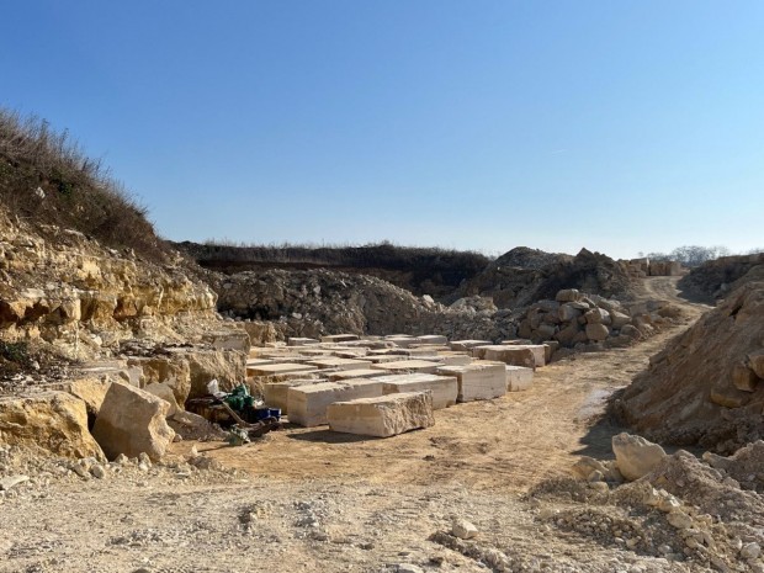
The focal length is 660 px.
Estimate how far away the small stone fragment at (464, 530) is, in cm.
358.8
